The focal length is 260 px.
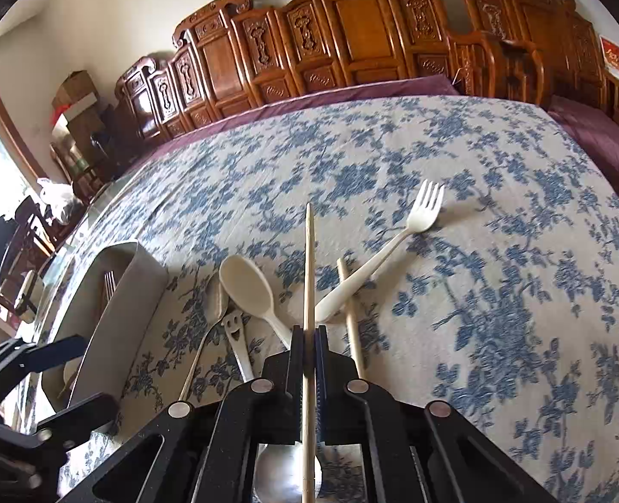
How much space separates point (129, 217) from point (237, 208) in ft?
1.043

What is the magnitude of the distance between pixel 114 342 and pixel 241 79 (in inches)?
51.14

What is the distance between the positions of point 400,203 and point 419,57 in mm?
986

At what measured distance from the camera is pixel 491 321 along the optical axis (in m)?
0.139

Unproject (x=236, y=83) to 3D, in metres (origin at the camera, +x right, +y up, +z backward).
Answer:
(-0.358, 0.849, -1.093)

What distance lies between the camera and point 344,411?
0.069 m

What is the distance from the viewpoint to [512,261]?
6.23 inches

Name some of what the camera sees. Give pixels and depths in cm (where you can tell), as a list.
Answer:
- cream plastic spoon (248, 285): 21.1 cm
- cream plastic fork (396, 246): 20.0 cm
- pale wooden chopstick (309, 263)
- blue-flowered white cloth (503, 246): 16.9 cm

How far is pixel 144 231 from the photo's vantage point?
379 millimetres

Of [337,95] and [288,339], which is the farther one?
[337,95]

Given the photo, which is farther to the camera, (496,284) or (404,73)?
(404,73)

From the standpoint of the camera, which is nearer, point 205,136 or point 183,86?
point 205,136

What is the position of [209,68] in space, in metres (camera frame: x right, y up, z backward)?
(-0.519, 0.976, -1.072)

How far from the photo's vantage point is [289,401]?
0.232 ft

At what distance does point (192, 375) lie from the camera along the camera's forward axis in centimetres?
17.9

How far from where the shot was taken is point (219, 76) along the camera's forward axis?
1090 millimetres

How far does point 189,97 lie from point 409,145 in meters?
1.425

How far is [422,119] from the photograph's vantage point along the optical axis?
13.47 inches
